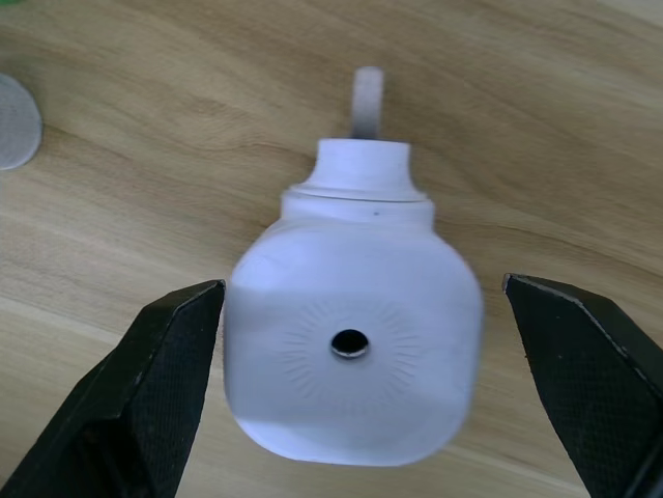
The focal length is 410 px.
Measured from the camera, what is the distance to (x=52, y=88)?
0.110 metres

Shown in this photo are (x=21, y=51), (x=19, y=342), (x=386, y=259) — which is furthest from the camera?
(x=19, y=342)

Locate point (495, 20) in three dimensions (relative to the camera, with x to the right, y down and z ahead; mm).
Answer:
(44, -60, 106)

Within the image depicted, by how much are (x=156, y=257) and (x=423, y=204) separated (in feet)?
0.264

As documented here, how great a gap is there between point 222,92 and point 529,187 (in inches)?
3.59

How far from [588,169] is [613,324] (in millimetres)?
65

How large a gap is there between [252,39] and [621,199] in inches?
4.51

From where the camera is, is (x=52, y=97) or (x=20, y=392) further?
(x=20, y=392)

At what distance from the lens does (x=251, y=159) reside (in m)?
0.115

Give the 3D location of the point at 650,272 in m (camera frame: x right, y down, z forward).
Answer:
(0.099, 0.007, 0.122)

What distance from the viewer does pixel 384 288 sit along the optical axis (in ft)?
0.275

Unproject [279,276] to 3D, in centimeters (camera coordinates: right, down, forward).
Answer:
(-1.0, 0.6, 8.5)

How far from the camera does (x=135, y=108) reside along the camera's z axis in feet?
0.366

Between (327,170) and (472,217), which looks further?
(472,217)

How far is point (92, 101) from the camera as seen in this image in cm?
11.1

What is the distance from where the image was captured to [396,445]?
88 mm

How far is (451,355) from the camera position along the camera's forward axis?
8.6cm

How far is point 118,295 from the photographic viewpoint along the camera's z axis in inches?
4.92

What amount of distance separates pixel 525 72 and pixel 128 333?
11.5cm

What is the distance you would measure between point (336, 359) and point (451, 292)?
28 millimetres

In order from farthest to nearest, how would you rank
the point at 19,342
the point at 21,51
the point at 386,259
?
1. the point at 19,342
2. the point at 21,51
3. the point at 386,259

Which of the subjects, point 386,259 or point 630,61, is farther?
point 630,61

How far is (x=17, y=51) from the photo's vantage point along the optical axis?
0.107m
